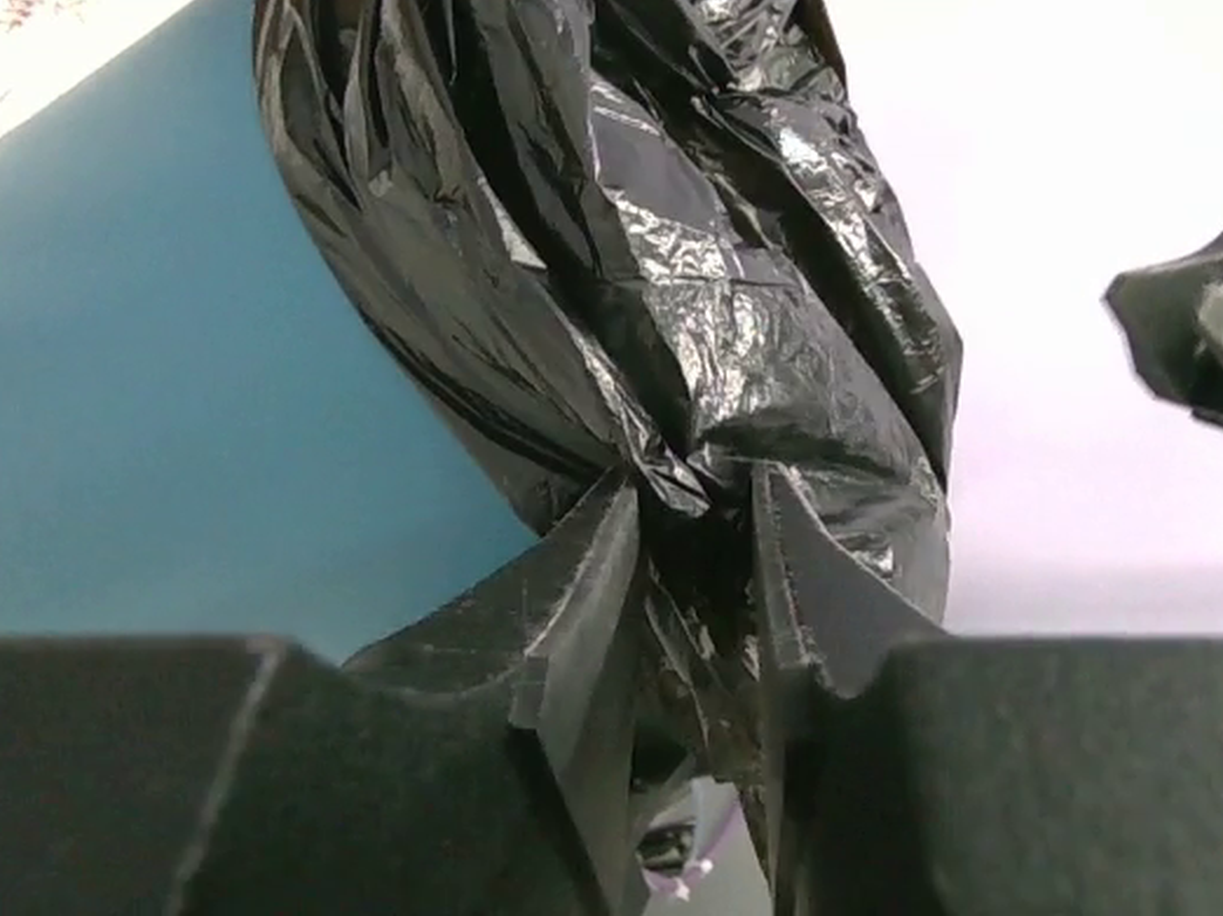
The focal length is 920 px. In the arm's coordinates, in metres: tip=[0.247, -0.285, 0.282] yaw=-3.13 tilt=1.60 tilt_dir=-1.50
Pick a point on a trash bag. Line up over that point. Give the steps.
Trash bag: pixel (575, 155)
Going straight down, the gripper lands at: (699, 481)
Gap right in the image ~ -0.054 m
Gap up in the image ~ 0.014 m
Image right, in the arm's axes = (cos(yaw), sin(yaw)) = (cos(-3.13), sin(-3.13)) = (-1.000, -0.012)
Image up, in the arm's axes = (-sin(yaw), cos(yaw)) = (0.012, -1.000)
Move = gap right * image right + gap up * image up = -0.054 * (-1.000, -0.012) + 0.014 * (0.012, -1.000) = (0.054, -0.013) m
Target = tip + move = (0.247, -0.285) + (0.054, -0.013) = (0.301, -0.298) m
Length of the move = sqrt(0.054**2 + (-0.013)**2) = 0.056 m
Lined up already (within 0.02 m)? 0.056 >= 0.02, so no
